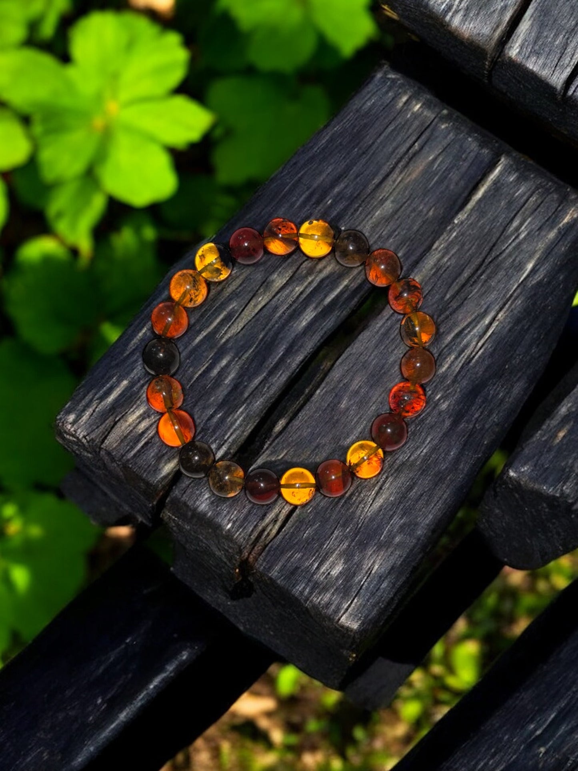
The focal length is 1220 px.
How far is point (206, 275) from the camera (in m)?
0.310
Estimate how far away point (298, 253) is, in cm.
31.0
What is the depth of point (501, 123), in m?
0.320
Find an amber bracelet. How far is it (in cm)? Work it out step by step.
Pixel: (196, 295)
Endpoints: (170, 445), (399, 274)
Size in the image = √((399 - 170)² + (445 - 274)²) = 286 px
True size ≈ 7.0 cm
Depth = focal length × true size / size in the image = 1220 × 7.0 / 286 = 29.9 cm
